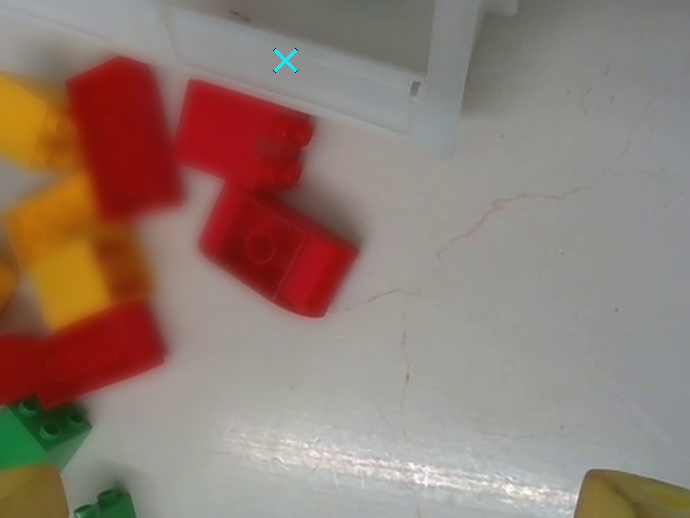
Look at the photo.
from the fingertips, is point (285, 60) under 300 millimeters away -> yes
